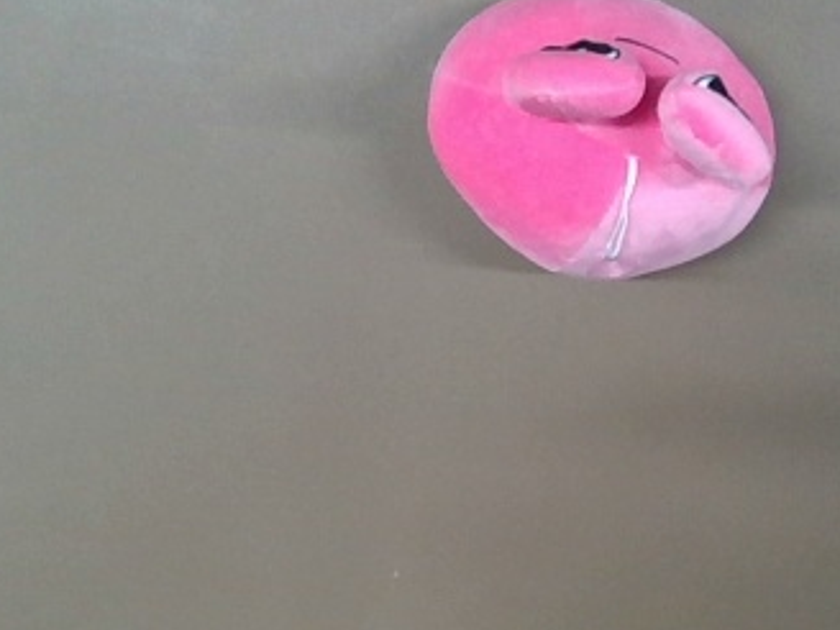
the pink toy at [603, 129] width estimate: 17.3 centimeters.
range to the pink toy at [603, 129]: 46.0 centimeters.
